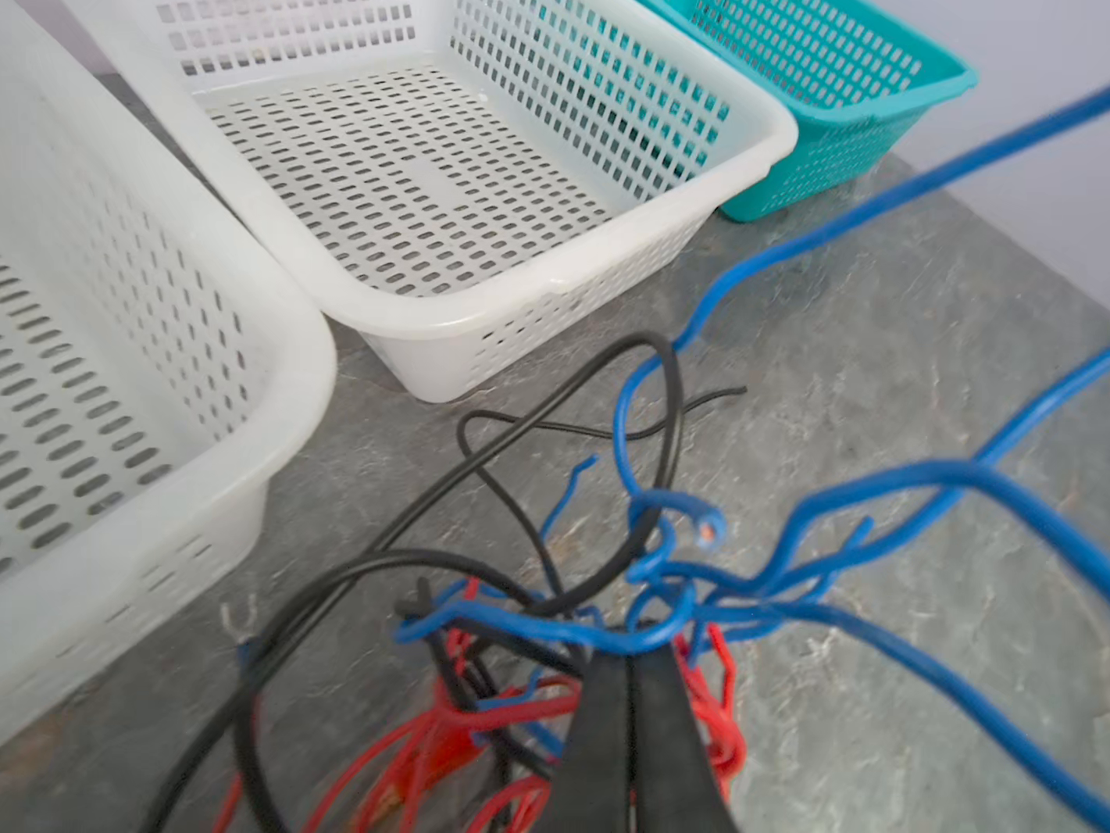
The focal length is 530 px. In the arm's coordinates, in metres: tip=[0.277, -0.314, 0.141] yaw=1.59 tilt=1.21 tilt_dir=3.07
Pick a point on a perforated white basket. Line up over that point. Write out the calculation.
Perforated white basket: at (468, 137)
Spot straight below the gripper: (538, 762)
Offset right in the image ≈ -0.083 m
Offset up in the image ≈ 0.341 m
Image right, in the arm's axes = (cos(yaw), sin(yaw)) = (cos(1.59), sin(1.59)) = (-0.019, 1.000)
Image up, in the arm's axes = (-sin(yaw), cos(yaw)) = (-1.000, -0.019)
Move = offset right × image right + offset up × image up = -0.083 × (-0.019, 1.000) + 0.341 × (-1.000, -0.019) = (-0.339, -0.089) m
Goal = tip + move = (0.277, -0.314) + (-0.339, -0.089) = (-0.062, -0.403) m
Length of the move = √((-0.339)² + (-0.089)²) = 0.350 m
Already lined up (within 0.02 m)? 0.350 ≥ 0.02, so no
